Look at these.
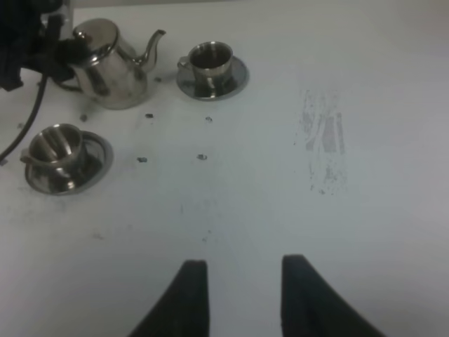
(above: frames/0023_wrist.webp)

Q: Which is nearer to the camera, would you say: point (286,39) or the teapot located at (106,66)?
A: The teapot located at (106,66)
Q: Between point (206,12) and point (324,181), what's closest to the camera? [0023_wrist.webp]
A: Point (324,181)
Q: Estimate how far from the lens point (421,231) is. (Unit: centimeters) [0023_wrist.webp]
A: 40.2cm
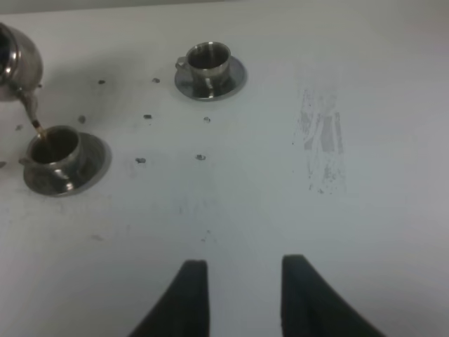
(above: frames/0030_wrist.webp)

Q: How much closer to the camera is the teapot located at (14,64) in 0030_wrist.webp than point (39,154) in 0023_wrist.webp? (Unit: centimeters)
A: 8.0cm
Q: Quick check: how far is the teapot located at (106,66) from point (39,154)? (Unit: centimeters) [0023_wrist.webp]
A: 12.3cm
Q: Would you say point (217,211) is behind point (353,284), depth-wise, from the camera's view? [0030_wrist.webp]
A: Yes
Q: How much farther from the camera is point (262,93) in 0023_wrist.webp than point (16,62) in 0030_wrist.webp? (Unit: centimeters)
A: 16.4cm
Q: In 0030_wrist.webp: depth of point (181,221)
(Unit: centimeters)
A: 43.5cm
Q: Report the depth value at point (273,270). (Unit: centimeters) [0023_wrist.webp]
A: 39.1cm
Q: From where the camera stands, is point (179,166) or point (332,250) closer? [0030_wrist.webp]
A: Point (332,250)
